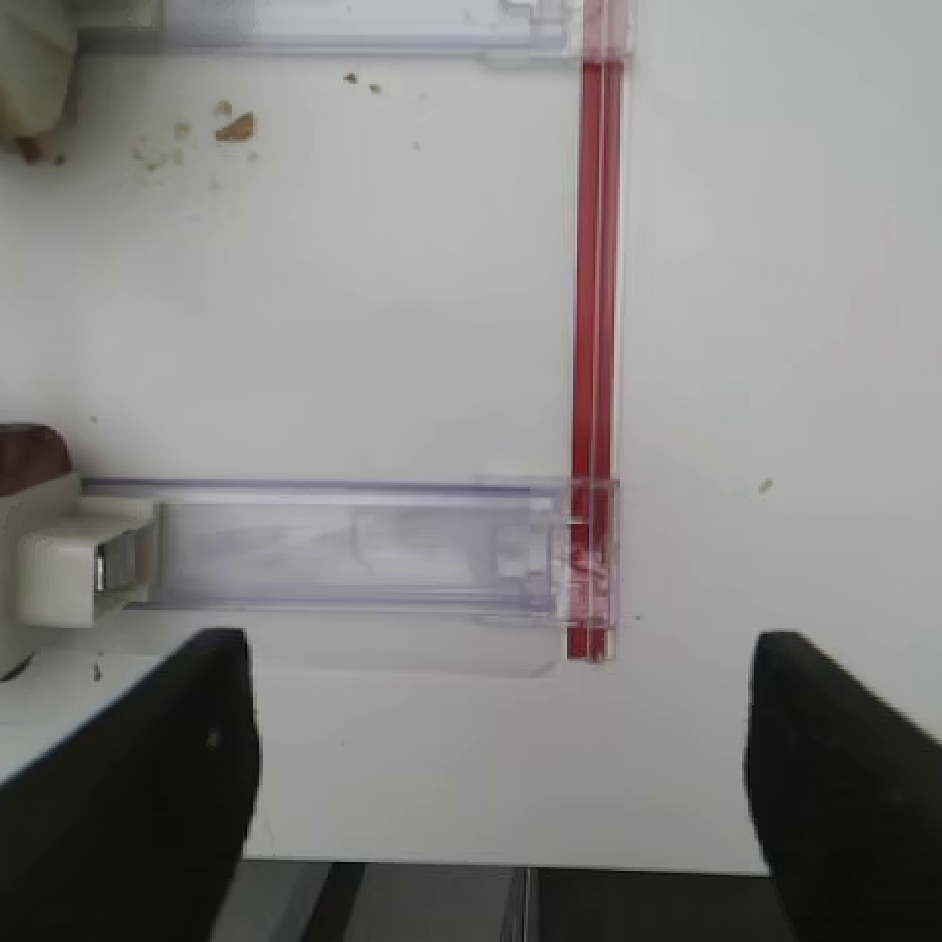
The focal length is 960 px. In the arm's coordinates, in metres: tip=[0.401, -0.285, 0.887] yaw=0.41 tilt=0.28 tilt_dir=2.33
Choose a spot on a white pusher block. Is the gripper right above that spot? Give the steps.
White pusher block: pixel (57, 577)
Spot straight below the gripper: (547, 512)
Offset right in the picture ~ -0.103 m
Offset up in the picture ~ -0.008 m
Picture right, in the arm's axes = (cos(yaw), sin(yaw)) = (cos(0.41), sin(0.41)) = (0.917, 0.399)
Picture up, in the arm's axes = (-sin(yaw), cos(yaw)) = (-0.399, 0.917)
Move = offset right * picture right + offset up * picture up = -0.103 * (0.917, 0.399) + (-0.008) * (-0.399, 0.917) = (-0.091, -0.048) m
Goal = tip + move = (0.401, -0.285) + (-0.091, -0.048) = (0.310, -0.333) m
Distance to move = sqrt((-0.091)**2 + (-0.048)**2) = 0.103 m
Lined up (within 0.02 m)? 0.103 >= 0.02, so no
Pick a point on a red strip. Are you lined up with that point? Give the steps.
Red strip: pixel (597, 334)
Spot straight below the gripper: (547, 512)
Offset right in the picture ~ 0.012 m
Offset up in the picture ~ 0.045 m
Picture right, in the arm's axes = (cos(yaw), sin(yaw)) = (cos(0.41), sin(0.41)) = (0.917, 0.399)
Picture up, in the arm's axes = (-sin(yaw), cos(yaw)) = (-0.399, 0.917)
Move = offset right * picture right + offset up * picture up = 0.012 * (0.917, 0.399) + 0.045 * (-0.399, 0.917) = (-0.007, 0.046) m
Goal = tip + move = (0.401, -0.285) + (-0.007, 0.046) = (0.394, -0.239) m
Distance to move = sqrt((-0.007)**2 + 0.046**2) = 0.047 m
Lined up (within 0.02 m)? 0.047 >= 0.02, so no
